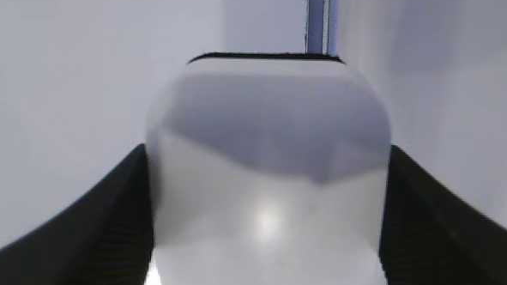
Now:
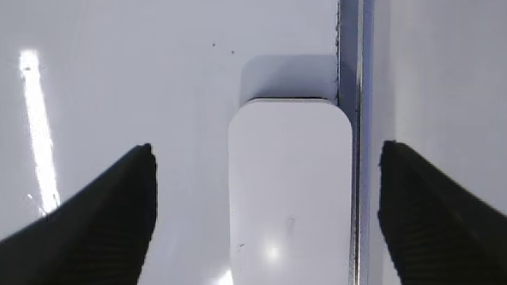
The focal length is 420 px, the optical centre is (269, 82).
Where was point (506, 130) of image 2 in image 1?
[448, 27]
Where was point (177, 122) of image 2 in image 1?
[144, 15]
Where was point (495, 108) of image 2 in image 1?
[440, 7]
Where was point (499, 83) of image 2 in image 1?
out of view
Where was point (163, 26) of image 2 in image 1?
out of view
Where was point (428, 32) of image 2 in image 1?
out of view
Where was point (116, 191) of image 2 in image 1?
on the gripper
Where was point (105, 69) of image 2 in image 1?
out of view
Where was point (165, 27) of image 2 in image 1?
out of view
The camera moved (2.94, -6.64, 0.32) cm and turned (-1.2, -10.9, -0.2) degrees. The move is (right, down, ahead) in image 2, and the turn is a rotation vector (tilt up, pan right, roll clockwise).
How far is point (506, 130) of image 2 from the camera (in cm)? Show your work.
Same point in image 1: (448, 27)
Lens distortion: small
With the camera's turn undone = (448, 27) rotated by (1.2, 10.9, 0.2) degrees = (553, 12)
Disparity in y = 12 − 130 = -118 px
Pixels from centre = 12 − 82 = -70 px
Depth = (focal length × move down − pixels from centre × move ahead) / disparity = (420 × (-6.64) − (-70) × 0.32) / (-118) = (-2788.8 − (-22.4)) / (-118) = -2766.4 / (-118) = 23.4 cm
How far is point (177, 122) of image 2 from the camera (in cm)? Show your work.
Same point in image 1: (144, 15)
Lens distortion: small
With the camera's turn undone = (144, 15) rotated by (1.2, 10.9, 0.2) degrees = (227, 8)
Disparity in y = 8 − 122 = -114 px
Pixels from centre = 8 − 82 = -74 px
Depth = (focal length × move down − pixels from centre × move ahead) / disparity = (420 × (-6.64) − (-74) × 0.32) / (-114) = (-2788.8 − (-23.68)) / (-114) = -2765.12 / (-114) = 24.3 cm
